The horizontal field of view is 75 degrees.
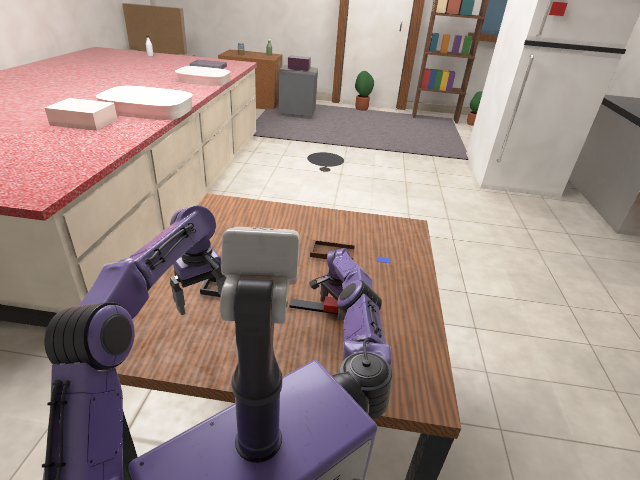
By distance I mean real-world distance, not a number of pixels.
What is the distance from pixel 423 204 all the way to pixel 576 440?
2.46 metres

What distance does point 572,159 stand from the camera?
423.4 cm

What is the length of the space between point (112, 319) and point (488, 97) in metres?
4.93

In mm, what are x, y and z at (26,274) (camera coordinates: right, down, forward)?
(-1584, 186, 2245)

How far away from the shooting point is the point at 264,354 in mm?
478

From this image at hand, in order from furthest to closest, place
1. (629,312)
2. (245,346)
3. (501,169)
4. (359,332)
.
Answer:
(501,169) > (629,312) > (359,332) > (245,346)

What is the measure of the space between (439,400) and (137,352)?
931 millimetres

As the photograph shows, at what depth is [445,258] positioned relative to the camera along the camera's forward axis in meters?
3.35

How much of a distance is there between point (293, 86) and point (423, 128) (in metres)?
1.98

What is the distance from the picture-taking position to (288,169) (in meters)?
4.61

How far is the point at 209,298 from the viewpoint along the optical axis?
152.4cm

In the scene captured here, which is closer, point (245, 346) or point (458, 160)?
point (245, 346)

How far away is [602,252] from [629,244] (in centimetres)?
37.6

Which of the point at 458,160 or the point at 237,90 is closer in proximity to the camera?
the point at 237,90

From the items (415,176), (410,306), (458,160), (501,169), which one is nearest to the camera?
(410,306)

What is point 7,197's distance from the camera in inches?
78.45

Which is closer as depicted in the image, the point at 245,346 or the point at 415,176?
the point at 245,346

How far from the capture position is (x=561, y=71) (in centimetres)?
382.2

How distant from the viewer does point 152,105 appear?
3006 millimetres

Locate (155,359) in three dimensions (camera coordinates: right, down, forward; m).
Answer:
(-0.505, 0.367, 1.278)

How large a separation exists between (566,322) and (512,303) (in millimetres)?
348

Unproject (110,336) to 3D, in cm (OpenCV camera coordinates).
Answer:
(-28.7, 13.2, 57.0)

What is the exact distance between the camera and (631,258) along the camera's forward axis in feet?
11.61
